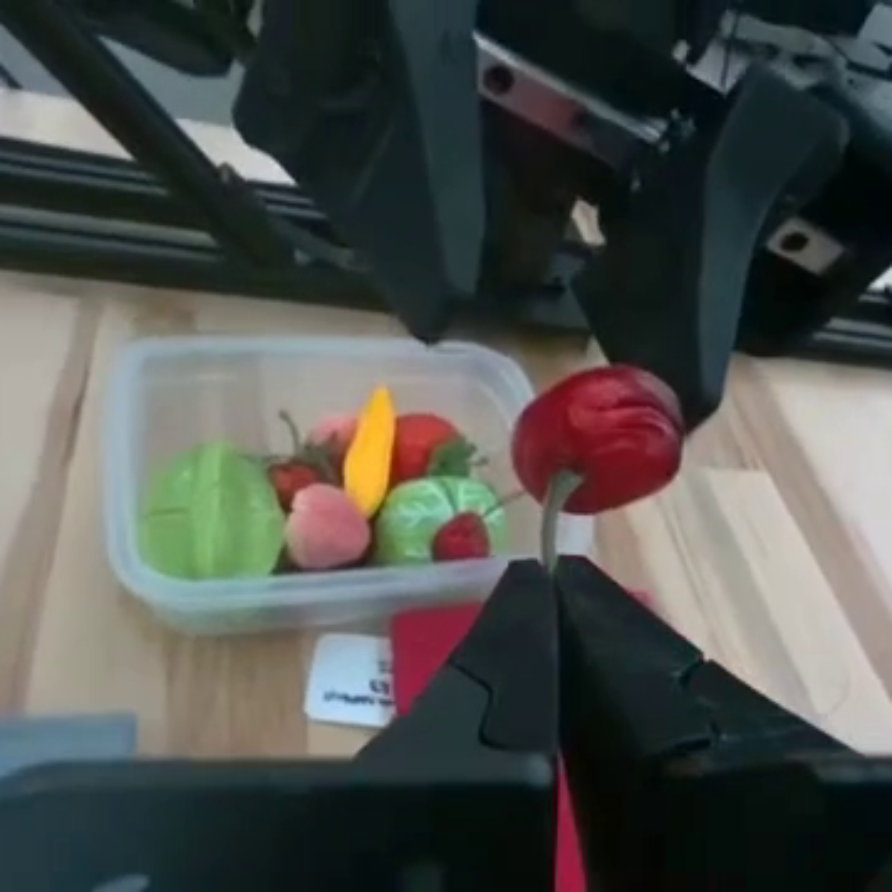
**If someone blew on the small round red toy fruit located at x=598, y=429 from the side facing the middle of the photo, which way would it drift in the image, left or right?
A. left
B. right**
B

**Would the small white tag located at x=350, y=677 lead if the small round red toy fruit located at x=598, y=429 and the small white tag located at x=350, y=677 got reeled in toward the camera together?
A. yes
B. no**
B

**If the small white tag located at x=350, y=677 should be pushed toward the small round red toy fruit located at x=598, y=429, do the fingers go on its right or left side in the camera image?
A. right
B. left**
B

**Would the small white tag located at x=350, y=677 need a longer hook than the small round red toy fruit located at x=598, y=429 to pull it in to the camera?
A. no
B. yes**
B

